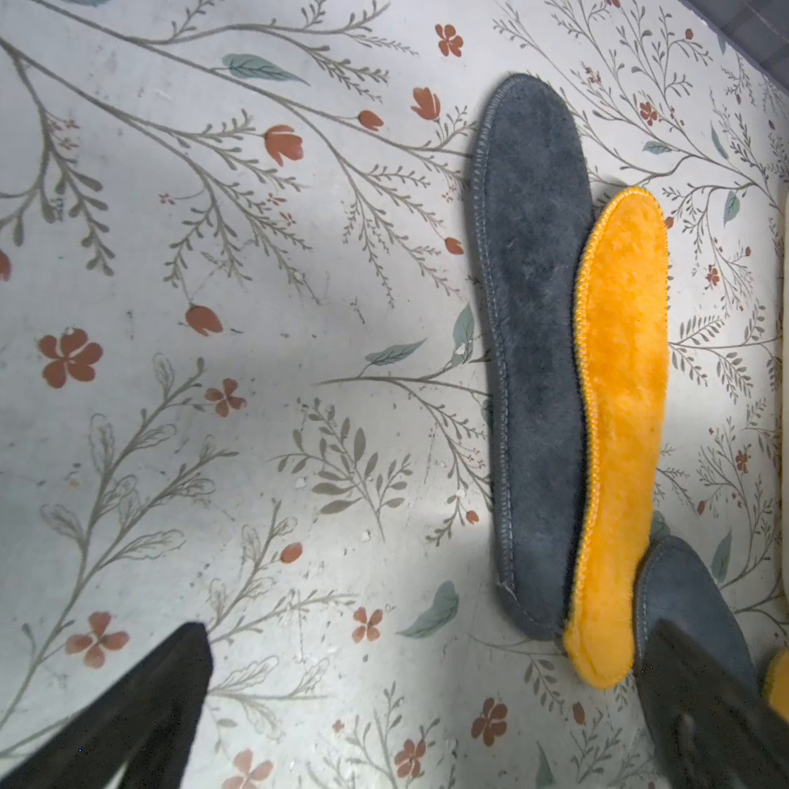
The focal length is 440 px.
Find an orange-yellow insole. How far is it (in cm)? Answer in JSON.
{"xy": [619, 294], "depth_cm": 23.7}
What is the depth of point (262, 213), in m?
0.168
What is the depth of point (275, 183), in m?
0.172
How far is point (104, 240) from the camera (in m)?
0.145
